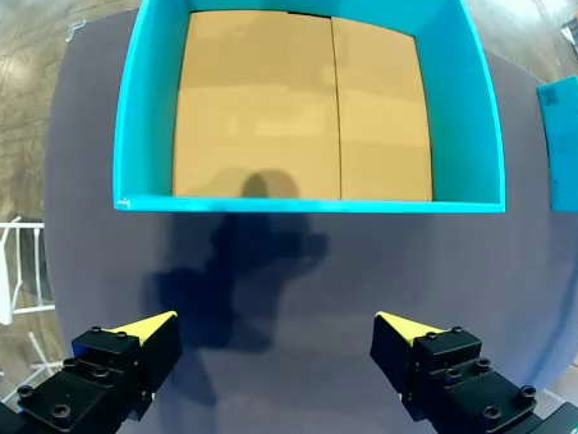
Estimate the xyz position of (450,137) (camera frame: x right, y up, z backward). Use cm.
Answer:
(21.7, 10.5, -30.4)

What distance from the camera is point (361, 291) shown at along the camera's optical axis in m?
0.353

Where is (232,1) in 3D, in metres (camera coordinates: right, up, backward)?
(-0.077, 0.305, -0.288)

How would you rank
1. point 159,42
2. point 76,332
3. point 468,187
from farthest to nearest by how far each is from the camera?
point 76,332, point 468,187, point 159,42

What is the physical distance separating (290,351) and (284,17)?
479 millimetres

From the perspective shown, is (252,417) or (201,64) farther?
(252,417)

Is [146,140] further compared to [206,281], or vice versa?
[206,281]

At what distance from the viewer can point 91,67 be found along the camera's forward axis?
288 mm

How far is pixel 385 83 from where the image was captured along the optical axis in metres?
0.340

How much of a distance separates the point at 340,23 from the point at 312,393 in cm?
56.5

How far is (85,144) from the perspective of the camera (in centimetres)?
29.7

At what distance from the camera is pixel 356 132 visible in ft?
1.113

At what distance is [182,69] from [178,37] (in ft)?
0.154

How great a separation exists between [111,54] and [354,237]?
453 millimetres

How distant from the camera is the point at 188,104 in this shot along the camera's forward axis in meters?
0.310

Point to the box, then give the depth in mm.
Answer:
[306,208], 196 mm

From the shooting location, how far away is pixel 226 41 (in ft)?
1.017

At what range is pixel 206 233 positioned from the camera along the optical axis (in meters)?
0.325
